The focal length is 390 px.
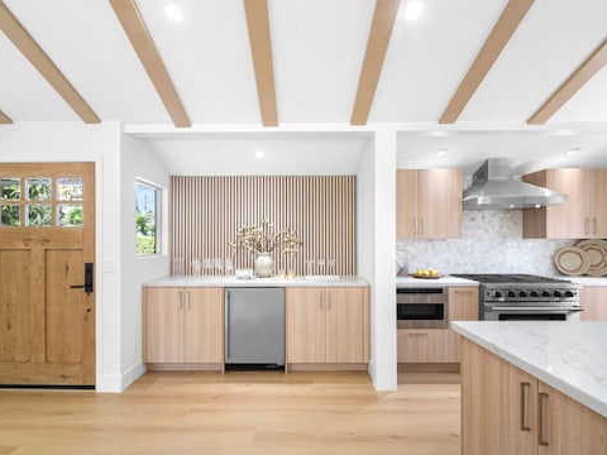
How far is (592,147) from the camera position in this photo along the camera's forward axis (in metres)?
4.07

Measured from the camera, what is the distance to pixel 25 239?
134 inches

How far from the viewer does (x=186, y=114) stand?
11.0 feet

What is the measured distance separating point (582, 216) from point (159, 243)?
4.75 m

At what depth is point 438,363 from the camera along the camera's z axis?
13.0ft

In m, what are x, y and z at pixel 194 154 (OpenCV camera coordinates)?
(-1.19, -0.79, 4.20)

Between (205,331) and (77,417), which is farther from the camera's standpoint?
(205,331)

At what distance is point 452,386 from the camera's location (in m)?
3.62

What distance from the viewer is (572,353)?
1.40m

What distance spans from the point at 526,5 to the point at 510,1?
0.32 feet

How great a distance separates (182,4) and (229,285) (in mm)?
2440

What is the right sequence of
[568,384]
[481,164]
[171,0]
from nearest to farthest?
[568,384] < [171,0] < [481,164]

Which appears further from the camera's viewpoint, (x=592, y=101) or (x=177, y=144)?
(x=177, y=144)

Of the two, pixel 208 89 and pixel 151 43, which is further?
pixel 208 89

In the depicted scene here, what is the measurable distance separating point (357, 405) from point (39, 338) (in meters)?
2.84

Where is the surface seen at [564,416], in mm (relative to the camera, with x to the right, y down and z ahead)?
(783, 568, 1182)

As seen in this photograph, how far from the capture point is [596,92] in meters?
3.13

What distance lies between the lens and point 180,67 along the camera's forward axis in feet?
9.34

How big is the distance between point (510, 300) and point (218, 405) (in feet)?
9.44

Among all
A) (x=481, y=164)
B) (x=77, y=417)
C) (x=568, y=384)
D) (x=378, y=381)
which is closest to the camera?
(x=568, y=384)

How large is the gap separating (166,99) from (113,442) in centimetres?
252

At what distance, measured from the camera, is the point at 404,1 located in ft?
7.78

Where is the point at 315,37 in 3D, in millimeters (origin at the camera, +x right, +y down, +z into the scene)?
(79, -1274, 2602)
